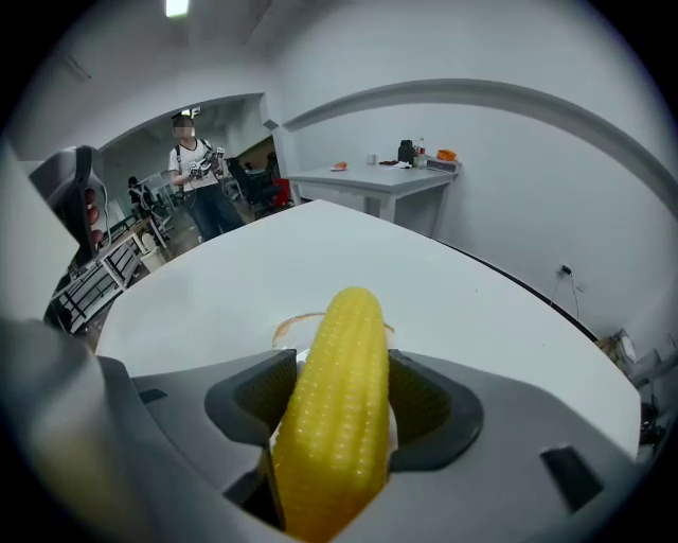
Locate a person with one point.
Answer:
[195,175]

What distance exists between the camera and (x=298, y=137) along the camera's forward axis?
2.143 meters

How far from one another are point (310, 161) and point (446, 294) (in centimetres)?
280.0

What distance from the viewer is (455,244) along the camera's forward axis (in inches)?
51.87

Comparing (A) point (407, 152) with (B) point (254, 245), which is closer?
(B) point (254, 245)

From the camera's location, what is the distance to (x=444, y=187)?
1.099 m

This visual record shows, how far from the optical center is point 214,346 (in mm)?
133

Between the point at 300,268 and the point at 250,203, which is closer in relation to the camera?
the point at 300,268

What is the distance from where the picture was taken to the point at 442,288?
0.171 meters

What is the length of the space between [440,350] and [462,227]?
1.530m

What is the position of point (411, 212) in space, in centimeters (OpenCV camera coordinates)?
(71.1, -57.0, 145.9)

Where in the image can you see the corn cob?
(340, 392)

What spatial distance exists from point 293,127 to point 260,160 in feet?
6.309

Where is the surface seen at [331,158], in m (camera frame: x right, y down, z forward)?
(-0.119, -1.531, 1.936)

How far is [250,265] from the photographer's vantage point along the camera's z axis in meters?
0.235

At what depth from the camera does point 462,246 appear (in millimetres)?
1270

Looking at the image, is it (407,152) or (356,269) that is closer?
(356,269)

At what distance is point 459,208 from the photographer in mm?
1132

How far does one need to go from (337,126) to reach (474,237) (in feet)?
6.317
